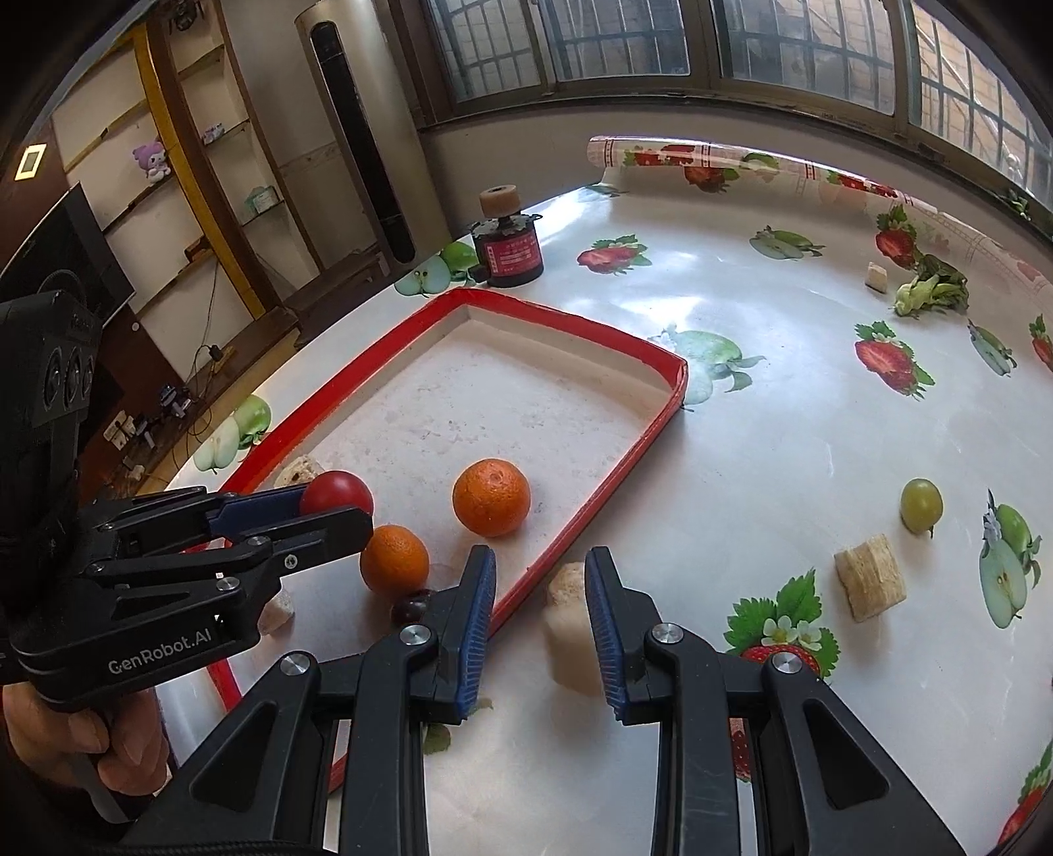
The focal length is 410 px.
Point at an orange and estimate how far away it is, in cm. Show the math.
Location: (491, 492)
Edges: (464, 470), (519, 525)
Span in pixels = sqrt((519 - 464)^2 + (525 - 470)^2) = 78 px
Real span: about 3.5 cm
Distance = focal length * real span / span in pixels = 410 * 3.5 / 78 = 18.4 cm
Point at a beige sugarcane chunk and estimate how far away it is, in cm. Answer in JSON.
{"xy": [868, 571], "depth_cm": 12.3}
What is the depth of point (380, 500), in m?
0.222
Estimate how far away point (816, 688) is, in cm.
5.3
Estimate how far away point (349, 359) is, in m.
0.322
